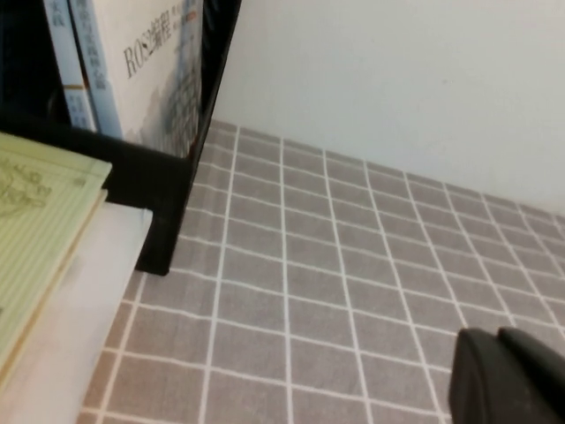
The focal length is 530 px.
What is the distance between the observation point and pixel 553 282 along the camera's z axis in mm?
521

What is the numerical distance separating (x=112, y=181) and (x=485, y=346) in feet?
0.820

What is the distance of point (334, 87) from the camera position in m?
0.564

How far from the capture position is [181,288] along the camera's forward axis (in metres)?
0.351

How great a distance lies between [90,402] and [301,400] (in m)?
0.115

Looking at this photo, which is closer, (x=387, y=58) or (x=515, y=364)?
(x=515, y=364)

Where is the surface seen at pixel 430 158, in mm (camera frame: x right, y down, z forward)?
(171, -75, 616)

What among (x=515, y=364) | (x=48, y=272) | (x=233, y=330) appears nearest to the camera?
(x=515, y=364)

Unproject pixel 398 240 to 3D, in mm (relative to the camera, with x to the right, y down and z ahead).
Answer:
(108, 16, 492)

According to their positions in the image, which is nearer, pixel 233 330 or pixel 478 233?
pixel 233 330

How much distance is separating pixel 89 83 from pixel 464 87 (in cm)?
40.7

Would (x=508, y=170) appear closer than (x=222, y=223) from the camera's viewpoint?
No

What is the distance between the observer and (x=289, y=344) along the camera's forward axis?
342 millimetres

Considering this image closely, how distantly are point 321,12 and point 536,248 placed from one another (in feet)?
1.078

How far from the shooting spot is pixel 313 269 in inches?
16.27

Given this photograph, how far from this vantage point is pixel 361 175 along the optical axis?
578 mm

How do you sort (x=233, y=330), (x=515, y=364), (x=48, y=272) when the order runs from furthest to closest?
(x=233, y=330) → (x=48, y=272) → (x=515, y=364)

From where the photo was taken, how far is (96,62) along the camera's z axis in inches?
11.52

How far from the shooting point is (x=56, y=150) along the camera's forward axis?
29.0cm

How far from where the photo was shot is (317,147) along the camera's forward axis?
0.601 metres

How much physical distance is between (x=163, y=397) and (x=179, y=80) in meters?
0.249

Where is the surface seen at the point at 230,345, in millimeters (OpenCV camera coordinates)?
(-30, 74, 325)

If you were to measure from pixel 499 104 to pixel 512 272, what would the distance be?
0.618ft
